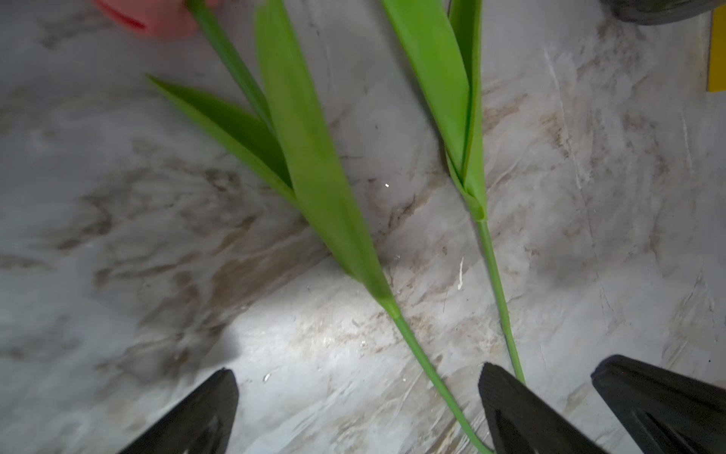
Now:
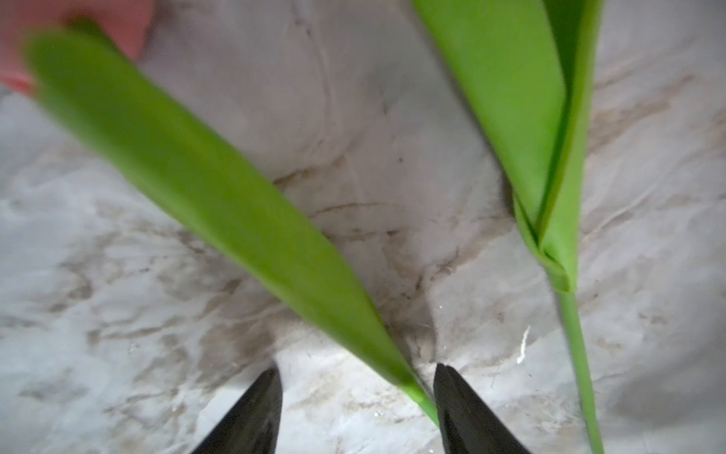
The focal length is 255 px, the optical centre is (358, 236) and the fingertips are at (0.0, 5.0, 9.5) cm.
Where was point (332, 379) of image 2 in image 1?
[326, 312]
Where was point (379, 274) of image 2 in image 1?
[363, 214]
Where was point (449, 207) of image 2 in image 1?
[407, 164]
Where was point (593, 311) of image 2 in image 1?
[499, 245]
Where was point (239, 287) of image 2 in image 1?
[253, 223]
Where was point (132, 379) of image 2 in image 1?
[136, 325]
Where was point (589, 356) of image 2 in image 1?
[501, 278]
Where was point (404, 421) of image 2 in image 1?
[383, 350]
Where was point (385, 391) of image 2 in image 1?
[368, 321]
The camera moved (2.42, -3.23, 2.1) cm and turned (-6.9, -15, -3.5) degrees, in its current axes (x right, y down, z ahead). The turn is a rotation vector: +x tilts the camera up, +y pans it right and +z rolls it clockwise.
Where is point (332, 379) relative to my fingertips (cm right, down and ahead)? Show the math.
In image 1: (326, 312)
Lens distortion: small
With the camera's turn undone = (326, 312) rotated by (6.9, 15, 3.5) degrees = (390, 279)
Disparity in y = 279 - 379 = -100 px
Pixels from centre = 279 - 236 = 43 px
Depth = (focal length * move down - pixels from centre * move ahead) / disparity = (255 * (-3.23) - 43 * 2.1) / (-100) = (-823.65 - 90.3) / (-100) = -913.95 / (-100) = 9.1 cm
Right of the camera: about -0.9 cm
Down from the camera: about 4.8 cm
From the fingertips = (right, down, depth) - fingertips = (-0.9, 4.8, 9.1) - (0.0, 5.0, 9.5) = (-0.9, -0.2, -0.4) cm
Between the fingers? yes
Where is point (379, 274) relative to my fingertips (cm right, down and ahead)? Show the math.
In image 1: (363, 214)
Lens distortion: small
With the camera's turn undone = (363, 214) rotated by (6.9, 15, 3.5) degrees = (435, 183)
Disparity in y = 183 - 274 = -91 px
Pixels from centre = 183 - 236 = -53 px
Depth = (focal length * move down - pixels from centre * move ahead) / disparity = (255 * (-3.23) - (-53) * 2.1) / (-91) = (-823.65 - (-111.3)) / (-91) = -712.35 / (-91) = 7.8 cm
Right of the camera = (x - centre x) * depth / focal length = (379 - 358) * 7.8 / 255 = 0.6 cm
Down from the camera = (y - centre y) * depth / focal length = (274 - 236) * 7.8 / 255 = 1.2 cm
From the fingertips = (right, down, depth) - fingertips = (0.6, 1.2, 7.8) - (0.0, 5.0, 9.5) = (0.6, -3.8, -1.7) cm
Between the fingers? no
